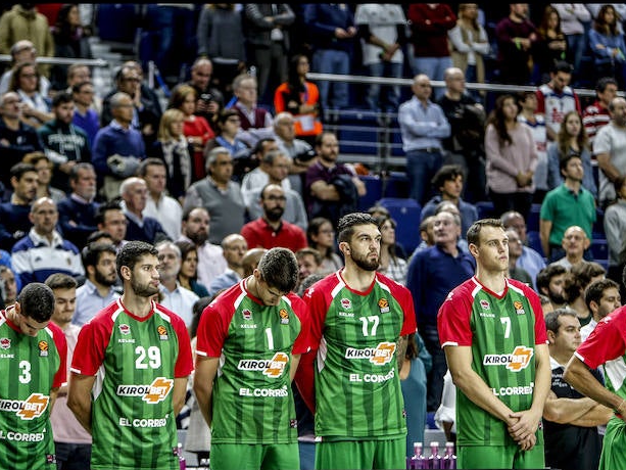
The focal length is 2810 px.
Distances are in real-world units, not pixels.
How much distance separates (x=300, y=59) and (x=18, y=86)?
3241 millimetres

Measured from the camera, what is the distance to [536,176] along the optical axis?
2872 centimetres

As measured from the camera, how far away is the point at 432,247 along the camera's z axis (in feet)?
70.8

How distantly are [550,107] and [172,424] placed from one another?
1425cm

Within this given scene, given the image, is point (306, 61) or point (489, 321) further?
point (306, 61)

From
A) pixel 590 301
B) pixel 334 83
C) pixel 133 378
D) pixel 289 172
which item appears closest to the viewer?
pixel 133 378

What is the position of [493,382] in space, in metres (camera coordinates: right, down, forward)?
(1.03, 0.84, 15.95)

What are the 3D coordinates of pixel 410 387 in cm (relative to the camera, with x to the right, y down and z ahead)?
(62, 98, 1798)

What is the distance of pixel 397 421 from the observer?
53.5 ft

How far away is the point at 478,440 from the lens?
1590cm

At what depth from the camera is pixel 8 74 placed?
88.2ft

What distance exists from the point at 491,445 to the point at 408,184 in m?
12.7

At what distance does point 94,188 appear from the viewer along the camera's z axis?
2342cm

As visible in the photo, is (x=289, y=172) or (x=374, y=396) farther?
(x=289, y=172)

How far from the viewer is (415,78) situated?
28.2 metres

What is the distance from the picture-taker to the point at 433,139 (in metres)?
27.8

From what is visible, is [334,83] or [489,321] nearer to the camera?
[489,321]

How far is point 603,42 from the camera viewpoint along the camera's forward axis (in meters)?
33.1

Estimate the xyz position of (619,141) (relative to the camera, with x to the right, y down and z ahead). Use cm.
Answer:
(310, -95, 2847)

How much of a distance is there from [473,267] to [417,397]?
3.78 meters

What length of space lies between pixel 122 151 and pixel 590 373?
9.48m

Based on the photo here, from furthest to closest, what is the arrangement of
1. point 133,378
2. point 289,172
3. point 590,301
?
point 289,172 → point 590,301 → point 133,378

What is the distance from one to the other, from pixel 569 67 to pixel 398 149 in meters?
2.94
